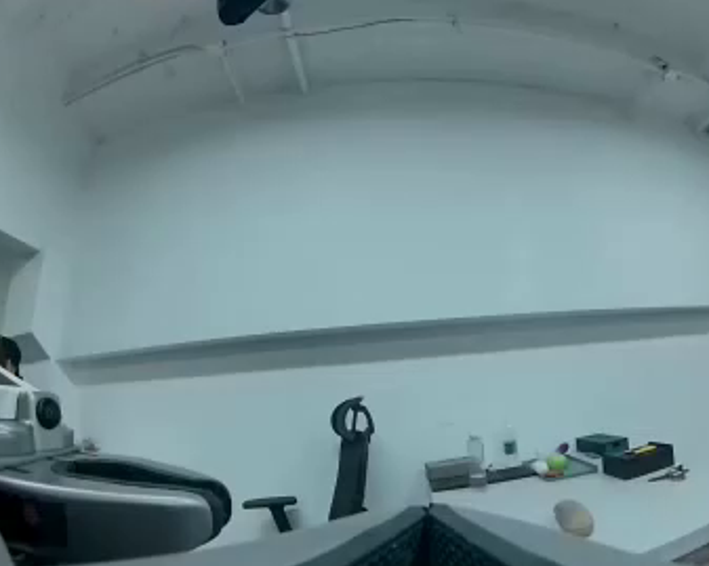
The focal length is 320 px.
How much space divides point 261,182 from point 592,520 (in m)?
2.058

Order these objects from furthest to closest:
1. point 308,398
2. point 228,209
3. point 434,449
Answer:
point 228,209 → point 308,398 → point 434,449

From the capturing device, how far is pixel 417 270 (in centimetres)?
152.3

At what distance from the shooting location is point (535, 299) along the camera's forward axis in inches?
54.90

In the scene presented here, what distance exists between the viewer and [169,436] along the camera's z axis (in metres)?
1.564

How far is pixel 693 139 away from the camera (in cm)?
169.4

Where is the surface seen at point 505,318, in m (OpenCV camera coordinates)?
(0.744, 0.161, 1.441)

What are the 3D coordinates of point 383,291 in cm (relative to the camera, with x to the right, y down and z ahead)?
(13.7, 3.8, 150.8)

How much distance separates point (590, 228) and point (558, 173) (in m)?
0.392

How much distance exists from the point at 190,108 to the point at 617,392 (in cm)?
330.3

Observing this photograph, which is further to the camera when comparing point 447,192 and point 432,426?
point 447,192

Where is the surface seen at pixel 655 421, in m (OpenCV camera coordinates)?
(1.690, 0.734, 1.163)

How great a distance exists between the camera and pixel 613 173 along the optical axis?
1.614 metres

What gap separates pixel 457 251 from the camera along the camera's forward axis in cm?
153.3

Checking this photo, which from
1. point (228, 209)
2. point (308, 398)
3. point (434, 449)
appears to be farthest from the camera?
point (228, 209)

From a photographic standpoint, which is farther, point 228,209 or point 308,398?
point 228,209

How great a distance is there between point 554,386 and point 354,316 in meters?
1.093

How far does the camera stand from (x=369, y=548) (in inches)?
2.53

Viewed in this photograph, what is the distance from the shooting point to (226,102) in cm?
213.3

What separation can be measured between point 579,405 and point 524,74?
7.164ft

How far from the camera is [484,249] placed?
1.520 metres

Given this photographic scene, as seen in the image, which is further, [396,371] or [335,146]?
[335,146]

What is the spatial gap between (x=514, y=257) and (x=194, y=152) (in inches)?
79.48
